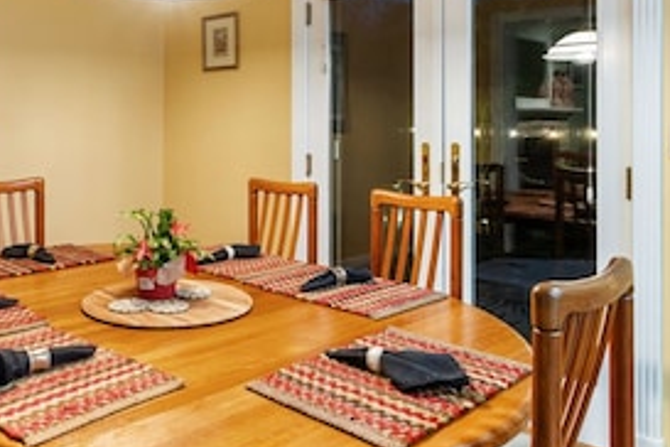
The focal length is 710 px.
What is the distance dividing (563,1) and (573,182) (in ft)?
2.37

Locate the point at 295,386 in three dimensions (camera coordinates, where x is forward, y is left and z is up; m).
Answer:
(1.41, 0.09, -0.31)

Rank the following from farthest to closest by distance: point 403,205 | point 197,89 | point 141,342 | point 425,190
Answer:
point 197,89
point 425,190
point 403,205
point 141,342

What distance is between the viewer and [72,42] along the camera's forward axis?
379 centimetres

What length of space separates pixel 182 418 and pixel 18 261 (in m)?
1.38

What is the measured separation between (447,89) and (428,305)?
145cm

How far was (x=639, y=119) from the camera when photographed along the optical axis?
2763mm

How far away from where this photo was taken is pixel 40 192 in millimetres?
2851

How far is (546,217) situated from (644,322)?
534 mm

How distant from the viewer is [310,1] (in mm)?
3629

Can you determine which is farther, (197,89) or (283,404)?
(197,89)

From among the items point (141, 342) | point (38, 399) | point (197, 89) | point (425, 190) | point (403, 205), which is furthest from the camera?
point (197, 89)

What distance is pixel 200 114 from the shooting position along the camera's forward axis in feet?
13.7

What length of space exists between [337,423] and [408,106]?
2.33 m

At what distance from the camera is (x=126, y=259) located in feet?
6.32

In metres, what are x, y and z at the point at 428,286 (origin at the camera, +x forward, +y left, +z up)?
(2.54, -0.29, -0.20)

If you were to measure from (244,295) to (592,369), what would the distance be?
1006 millimetres

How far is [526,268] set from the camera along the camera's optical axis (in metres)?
3.26

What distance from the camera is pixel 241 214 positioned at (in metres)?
4.03

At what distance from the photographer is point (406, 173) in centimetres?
343

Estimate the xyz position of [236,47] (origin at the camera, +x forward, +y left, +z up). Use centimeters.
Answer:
(394, 57, 101)

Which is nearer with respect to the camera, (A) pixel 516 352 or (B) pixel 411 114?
(A) pixel 516 352

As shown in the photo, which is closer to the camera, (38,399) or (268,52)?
(38,399)
